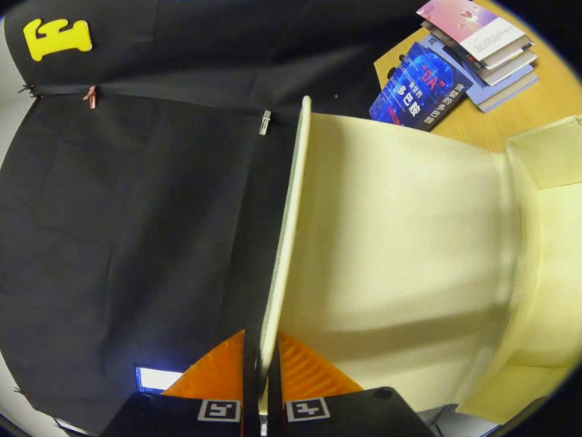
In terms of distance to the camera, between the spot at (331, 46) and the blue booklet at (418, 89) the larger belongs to the spot at (331, 46).
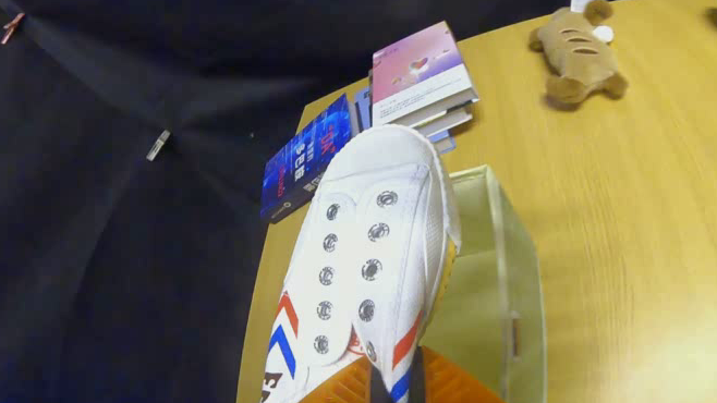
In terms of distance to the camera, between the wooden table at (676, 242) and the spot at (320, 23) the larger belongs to the spot at (320, 23).
